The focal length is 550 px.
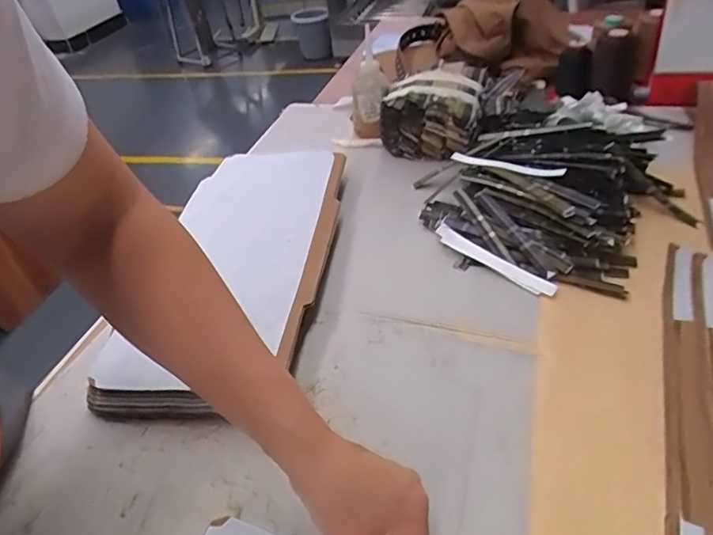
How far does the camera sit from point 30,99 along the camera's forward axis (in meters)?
0.259

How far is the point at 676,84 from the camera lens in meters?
0.841

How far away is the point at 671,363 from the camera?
48.9 centimetres

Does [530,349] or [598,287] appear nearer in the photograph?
[530,349]

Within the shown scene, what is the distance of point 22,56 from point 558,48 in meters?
0.887

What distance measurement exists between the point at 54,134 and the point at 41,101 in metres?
0.019

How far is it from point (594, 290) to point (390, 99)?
39.7 centimetres

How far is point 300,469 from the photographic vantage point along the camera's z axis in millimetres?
336

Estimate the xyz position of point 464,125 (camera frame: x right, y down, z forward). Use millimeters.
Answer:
(149, -197, 755)

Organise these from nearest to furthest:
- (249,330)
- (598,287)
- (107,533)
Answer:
(249,330), (107,533), (598,287)

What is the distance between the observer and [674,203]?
26.06 inches

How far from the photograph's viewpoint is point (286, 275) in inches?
23.36

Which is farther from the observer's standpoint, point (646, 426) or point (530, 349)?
point (530, 349)

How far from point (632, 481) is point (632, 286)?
0.753 ft

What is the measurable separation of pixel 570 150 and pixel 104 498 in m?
0.622

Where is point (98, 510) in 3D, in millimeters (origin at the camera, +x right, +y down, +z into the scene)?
(-200, 189, 423)

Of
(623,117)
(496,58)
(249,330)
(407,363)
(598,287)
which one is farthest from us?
(496,58)

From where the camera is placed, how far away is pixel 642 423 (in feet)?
1.443

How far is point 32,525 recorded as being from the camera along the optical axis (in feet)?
1.370

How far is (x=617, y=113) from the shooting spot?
2.665 ft

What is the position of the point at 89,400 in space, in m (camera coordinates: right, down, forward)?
(-0.238, 0.119, 0.486)

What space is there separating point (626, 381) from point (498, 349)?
11.1 centimetres

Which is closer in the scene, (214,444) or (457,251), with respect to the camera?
(214,444)
